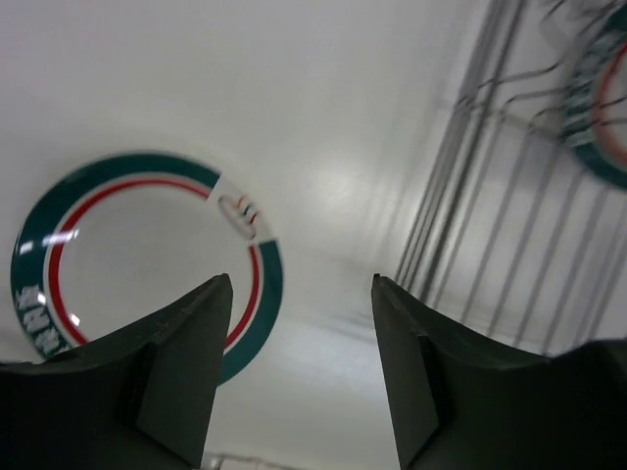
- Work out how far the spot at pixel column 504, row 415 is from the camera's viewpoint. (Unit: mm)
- 50 millimetres.
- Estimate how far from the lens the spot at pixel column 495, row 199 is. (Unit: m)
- 0.353 metres.
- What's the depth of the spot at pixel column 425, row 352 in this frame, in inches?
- 2.9 inches.
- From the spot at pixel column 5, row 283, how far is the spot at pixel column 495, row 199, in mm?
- 413 millimetres.
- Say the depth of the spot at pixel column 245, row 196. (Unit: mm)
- 307 millimetres.
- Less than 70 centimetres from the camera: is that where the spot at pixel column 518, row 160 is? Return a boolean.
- True
